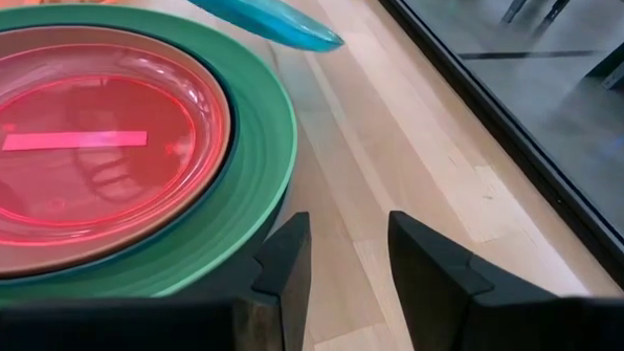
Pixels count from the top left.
What's the camera's distance to the surface at (88, 149)? Answer in centimetres. -> 21 cm
What is the range offset of the surface at (378, 53) behind the surface at (121, 66)? Answer in centimetres. -> 15 cm
How far away from the viewer does the surface at (573, 87) sit? Answer in centimetres. -> 266 cm
Let me know the depth of the surface at (530, 9). Answer in centimetres. -> 353 cm
Between the surface at (573, 87) and the surface at (88, 149), how far is it? Answer in centimetres. -> 336 cm
